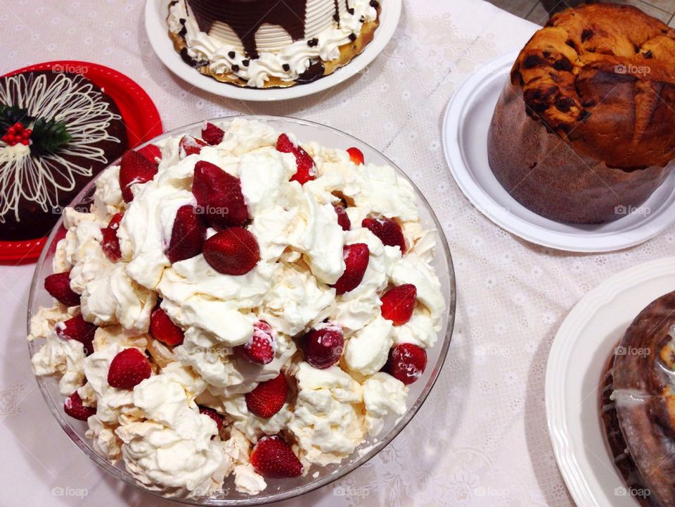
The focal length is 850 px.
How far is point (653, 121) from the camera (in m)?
0.544
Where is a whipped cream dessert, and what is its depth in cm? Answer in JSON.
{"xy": [239, 308], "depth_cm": 46.9}
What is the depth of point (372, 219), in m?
0.533
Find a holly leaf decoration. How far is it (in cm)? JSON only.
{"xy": [48, 136], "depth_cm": 65.0}
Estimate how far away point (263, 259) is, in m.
0.471
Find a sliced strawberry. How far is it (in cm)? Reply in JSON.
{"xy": [219, 196], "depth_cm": 46.8}
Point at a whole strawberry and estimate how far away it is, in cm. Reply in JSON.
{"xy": [232, 251], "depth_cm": 45.8}
